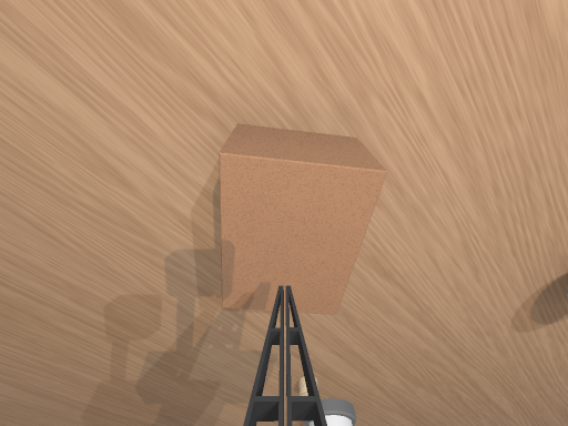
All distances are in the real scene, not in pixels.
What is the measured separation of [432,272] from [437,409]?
356mm

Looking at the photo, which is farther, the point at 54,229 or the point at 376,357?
the point at 376,357

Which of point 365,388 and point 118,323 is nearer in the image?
point 118,323

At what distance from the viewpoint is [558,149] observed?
0.200m

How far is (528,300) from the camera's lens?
0.295 m

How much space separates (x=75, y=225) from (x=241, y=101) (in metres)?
0.194

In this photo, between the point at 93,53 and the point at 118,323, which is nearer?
the point at 93,53

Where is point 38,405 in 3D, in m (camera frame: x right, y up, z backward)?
(-0.415, -0.325, -0.427)

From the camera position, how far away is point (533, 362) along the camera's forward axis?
14.44 inches

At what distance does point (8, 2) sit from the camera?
150mm

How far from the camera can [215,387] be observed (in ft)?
1.310

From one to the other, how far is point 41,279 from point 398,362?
18.04 inches

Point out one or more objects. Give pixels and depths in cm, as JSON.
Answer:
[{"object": "box", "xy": [293, 215], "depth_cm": 15.0}]

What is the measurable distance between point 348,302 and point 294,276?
14.8cm

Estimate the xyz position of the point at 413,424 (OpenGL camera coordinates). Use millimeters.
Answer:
(246, -402, -481)

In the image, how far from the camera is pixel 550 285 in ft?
0.926

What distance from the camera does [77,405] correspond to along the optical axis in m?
0.428

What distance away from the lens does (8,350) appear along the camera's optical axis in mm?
340
